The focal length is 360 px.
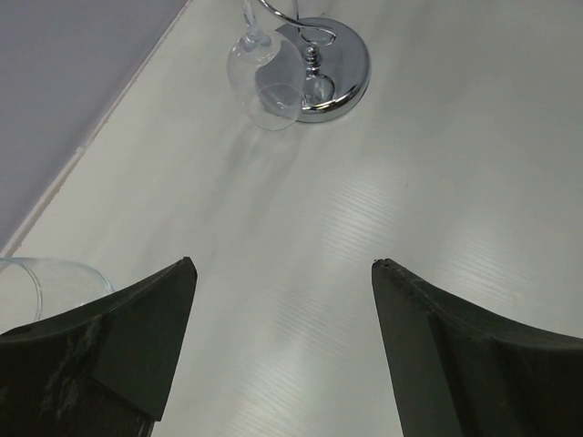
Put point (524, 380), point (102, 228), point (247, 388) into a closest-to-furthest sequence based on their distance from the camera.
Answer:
point (524, 380), point (247, 388), point (102, 228)

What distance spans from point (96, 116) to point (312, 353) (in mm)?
402

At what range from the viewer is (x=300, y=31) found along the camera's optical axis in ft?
1.327

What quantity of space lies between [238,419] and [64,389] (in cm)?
32.3

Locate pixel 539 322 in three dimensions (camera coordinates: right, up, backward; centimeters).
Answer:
(24.6, -10.0, -35.3)

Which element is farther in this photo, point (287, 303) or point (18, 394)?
point (287, 303)

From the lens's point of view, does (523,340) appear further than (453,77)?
No

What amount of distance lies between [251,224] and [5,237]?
29.9 cm

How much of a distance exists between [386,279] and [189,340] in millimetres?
301

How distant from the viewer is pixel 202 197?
42.1 cm

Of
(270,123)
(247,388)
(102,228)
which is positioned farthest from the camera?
(102,228)

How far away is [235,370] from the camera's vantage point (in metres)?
0.364

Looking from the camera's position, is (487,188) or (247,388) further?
(487,188)

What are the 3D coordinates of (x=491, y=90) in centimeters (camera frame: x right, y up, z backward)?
(23.9, 16.0, -42.8)

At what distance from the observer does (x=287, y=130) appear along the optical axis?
435 millimetres

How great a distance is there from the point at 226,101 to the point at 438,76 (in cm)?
26.8

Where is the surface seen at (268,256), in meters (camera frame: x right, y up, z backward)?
(-0.028, -0.037, -0.394)

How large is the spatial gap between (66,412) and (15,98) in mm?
418

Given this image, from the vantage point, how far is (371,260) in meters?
0.384

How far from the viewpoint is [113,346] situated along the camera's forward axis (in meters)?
0.088

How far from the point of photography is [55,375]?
0.225 ft

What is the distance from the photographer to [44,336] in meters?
0.070

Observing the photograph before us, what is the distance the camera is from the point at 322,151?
42.4 cm
